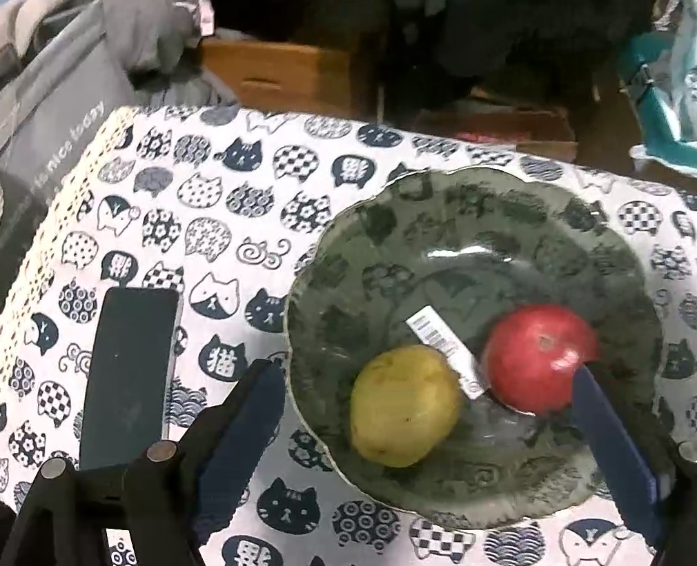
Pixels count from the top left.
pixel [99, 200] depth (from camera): 14.0 in.
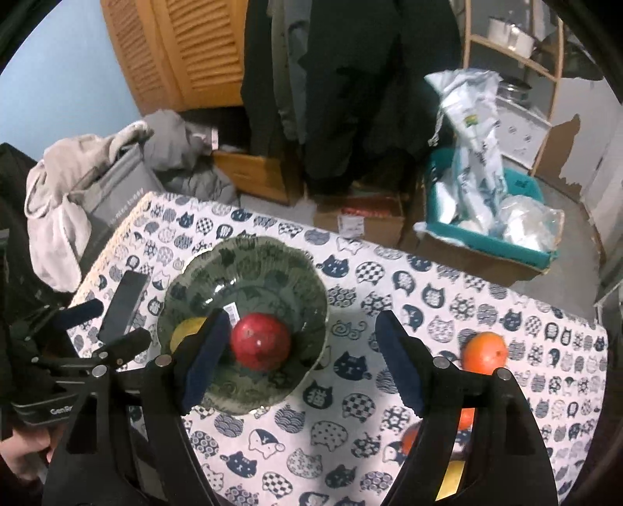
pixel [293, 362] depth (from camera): 11.3 in.
